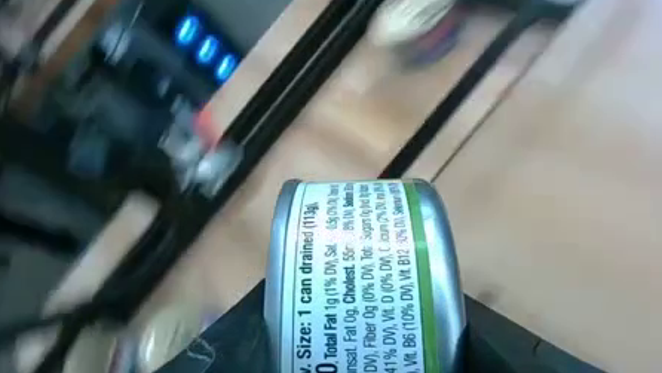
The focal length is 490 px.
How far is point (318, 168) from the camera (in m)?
0.540
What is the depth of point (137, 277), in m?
0.596
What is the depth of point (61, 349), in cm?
62.8
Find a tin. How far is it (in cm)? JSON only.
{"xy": [365, 318], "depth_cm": 8.1}
